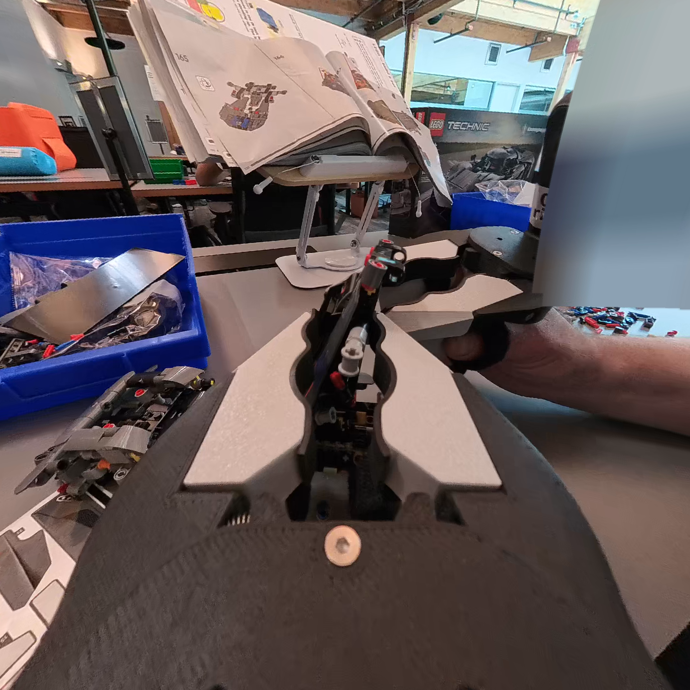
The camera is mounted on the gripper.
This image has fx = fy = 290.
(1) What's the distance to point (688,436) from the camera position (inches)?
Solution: Point (688,436) sits about 9.5 inches away.
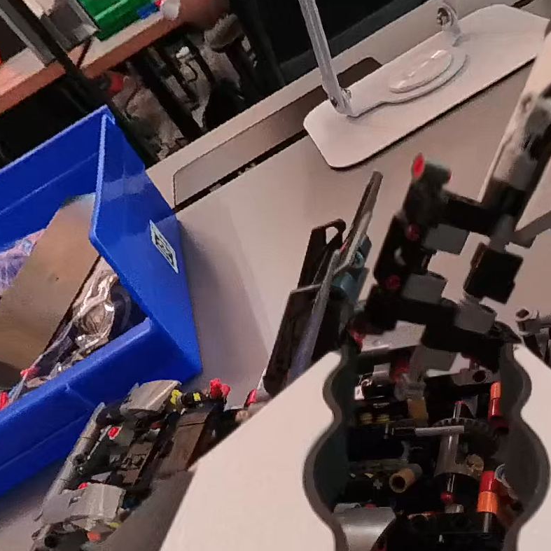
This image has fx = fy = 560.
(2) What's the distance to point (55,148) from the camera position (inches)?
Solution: Point (55,148) sits about 23.0 inches away.
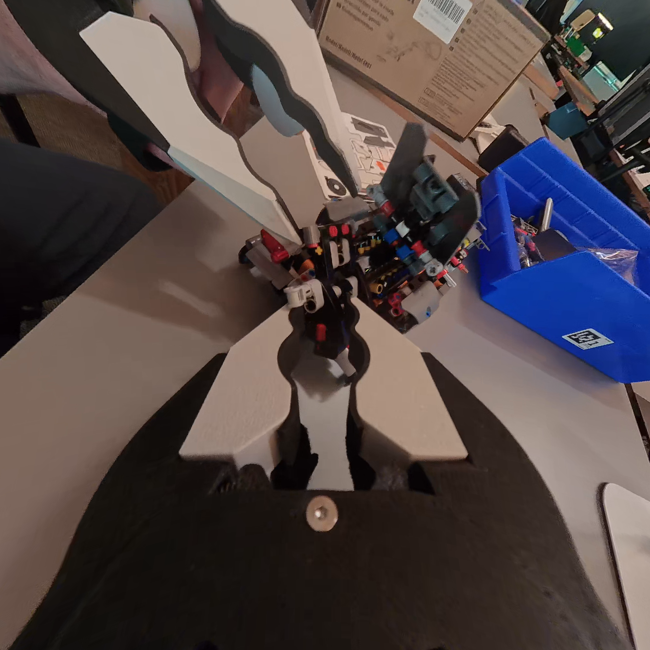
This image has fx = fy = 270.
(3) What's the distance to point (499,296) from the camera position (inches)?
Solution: Point (499,296) sits about 11.8 inches away.
